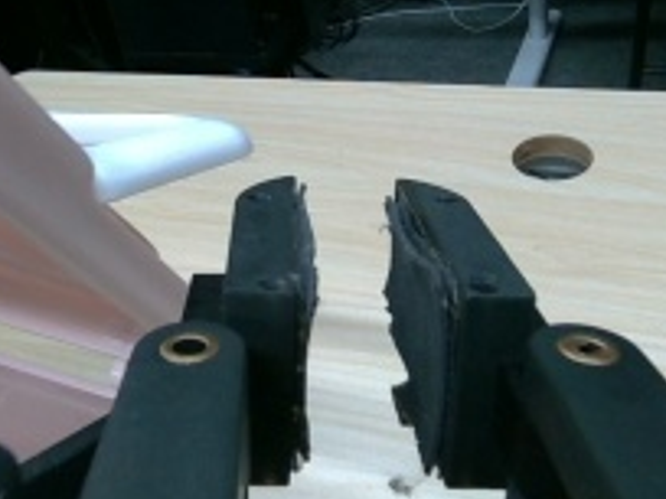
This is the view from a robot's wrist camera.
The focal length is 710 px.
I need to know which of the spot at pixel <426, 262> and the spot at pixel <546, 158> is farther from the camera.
The spot at pixel <546, 158>
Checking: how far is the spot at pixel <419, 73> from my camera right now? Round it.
1.74 meters
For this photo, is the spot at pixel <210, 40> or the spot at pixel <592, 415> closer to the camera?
The spot at pixel <592, 415>
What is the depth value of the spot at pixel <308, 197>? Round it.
0.48 meters
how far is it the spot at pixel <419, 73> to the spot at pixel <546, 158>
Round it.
1.32 meters
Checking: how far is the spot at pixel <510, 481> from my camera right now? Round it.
0.08 meters
